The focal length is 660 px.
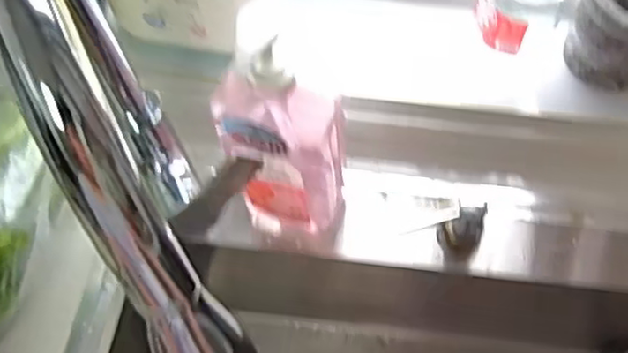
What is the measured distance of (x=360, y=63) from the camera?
782mm

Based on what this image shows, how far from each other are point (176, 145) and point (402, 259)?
0.253m

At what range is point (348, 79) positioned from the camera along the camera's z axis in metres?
0.785

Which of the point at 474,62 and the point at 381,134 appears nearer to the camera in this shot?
the point at 474,62

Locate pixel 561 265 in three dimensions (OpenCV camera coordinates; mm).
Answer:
(349, 125, 897)

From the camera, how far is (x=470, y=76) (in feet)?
2.581

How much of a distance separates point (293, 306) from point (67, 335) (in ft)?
0.901

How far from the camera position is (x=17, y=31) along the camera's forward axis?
0.232 m

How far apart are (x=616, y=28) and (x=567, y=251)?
42.6 centimetres

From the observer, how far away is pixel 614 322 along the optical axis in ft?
2.629

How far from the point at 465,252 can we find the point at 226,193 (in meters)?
0.280

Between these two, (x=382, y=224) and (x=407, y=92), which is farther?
(x=407, y=92)

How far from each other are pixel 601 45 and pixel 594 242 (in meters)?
0.376

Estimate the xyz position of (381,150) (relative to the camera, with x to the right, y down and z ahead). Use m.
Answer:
(0.105, -0.040, 1.001)

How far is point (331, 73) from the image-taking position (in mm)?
776

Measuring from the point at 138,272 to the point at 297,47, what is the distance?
50.9cm

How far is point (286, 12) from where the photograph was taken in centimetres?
73.1

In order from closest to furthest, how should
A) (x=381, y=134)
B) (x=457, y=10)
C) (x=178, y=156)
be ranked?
(x=178, y=156)
(x=457, y=10)
(x=381, y=134)

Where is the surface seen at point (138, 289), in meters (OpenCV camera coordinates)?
(-0.071, 0.046, 0.281)

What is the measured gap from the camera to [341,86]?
78.5 cm

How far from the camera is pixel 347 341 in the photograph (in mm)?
807

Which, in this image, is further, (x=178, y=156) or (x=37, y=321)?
(x=37, y=321)

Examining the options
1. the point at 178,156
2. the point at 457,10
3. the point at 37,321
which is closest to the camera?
the point at 178,156
